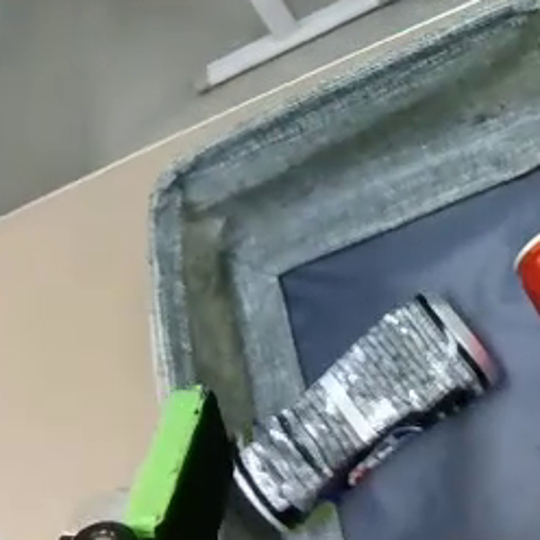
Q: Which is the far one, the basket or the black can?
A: basket
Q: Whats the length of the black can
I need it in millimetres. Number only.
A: 122
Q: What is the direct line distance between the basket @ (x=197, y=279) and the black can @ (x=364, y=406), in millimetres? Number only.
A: 105
